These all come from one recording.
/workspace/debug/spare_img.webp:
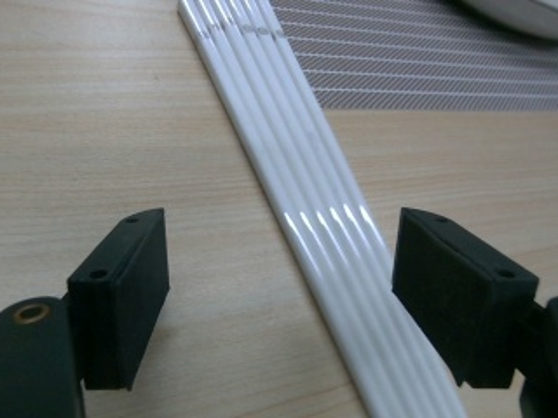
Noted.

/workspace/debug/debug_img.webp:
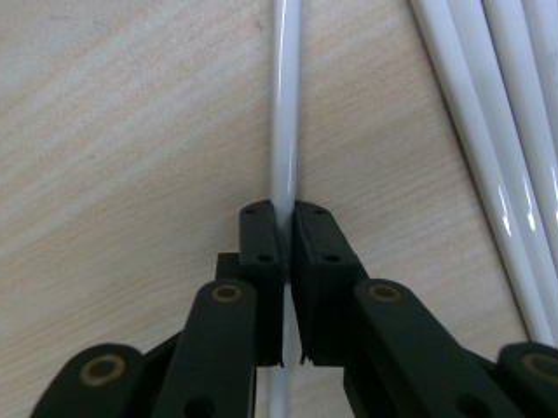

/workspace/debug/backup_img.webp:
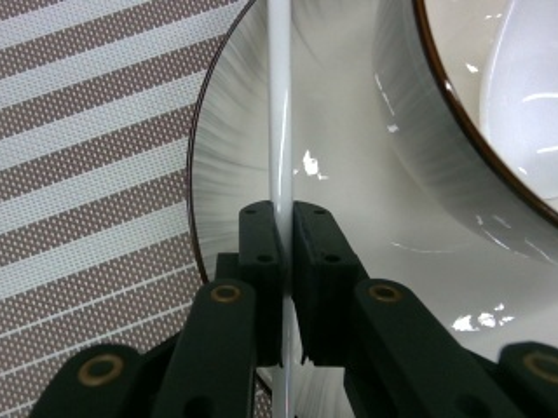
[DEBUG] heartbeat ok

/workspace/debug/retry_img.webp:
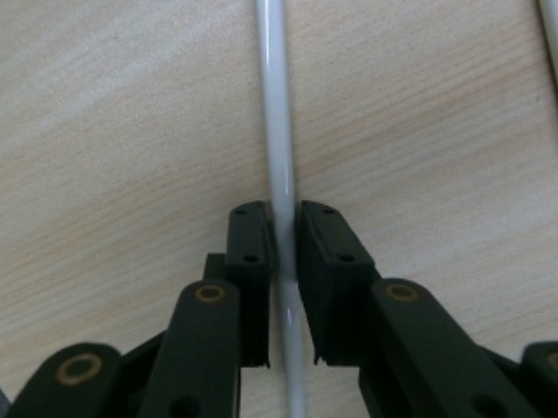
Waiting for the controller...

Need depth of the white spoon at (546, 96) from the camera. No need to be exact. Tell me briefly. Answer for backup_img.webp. About 12 centimeters from the camera.
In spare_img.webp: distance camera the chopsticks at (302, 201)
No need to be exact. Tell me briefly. 14 centimeters, roughly.
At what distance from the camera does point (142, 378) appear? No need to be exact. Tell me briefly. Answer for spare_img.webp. 10 centimeters.
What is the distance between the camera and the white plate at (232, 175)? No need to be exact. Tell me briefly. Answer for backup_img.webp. About 12 centimeters.
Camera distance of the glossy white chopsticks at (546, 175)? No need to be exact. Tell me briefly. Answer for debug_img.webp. Maybe 10 centimeters.
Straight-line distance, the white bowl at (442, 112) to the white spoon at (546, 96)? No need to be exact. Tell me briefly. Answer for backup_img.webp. Close to 7 centimeters.
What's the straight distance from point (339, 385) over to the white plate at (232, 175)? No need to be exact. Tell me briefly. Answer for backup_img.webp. Looks like 7 centimeters.
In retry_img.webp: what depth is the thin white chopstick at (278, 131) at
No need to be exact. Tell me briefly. Estimated at 10 centimeters.
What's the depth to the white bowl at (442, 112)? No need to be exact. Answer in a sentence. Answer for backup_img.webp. I'd say 7 centimeters.
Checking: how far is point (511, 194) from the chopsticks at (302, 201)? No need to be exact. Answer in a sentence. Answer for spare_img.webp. They're about 11 centimeters apart.
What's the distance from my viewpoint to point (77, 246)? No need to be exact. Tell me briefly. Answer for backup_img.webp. 13 centimeters from the camera.
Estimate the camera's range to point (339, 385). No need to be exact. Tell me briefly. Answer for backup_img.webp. About 10 centimeters from the camera.
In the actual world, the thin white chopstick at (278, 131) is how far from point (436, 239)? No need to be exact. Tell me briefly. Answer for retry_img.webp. Just about 6 centimeters.
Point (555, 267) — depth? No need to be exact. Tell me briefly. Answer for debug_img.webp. Close to 11 centimeters.
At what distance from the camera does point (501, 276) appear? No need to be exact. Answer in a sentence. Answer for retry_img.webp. Its depth is about 12 centimeters.
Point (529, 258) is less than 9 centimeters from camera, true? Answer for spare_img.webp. No
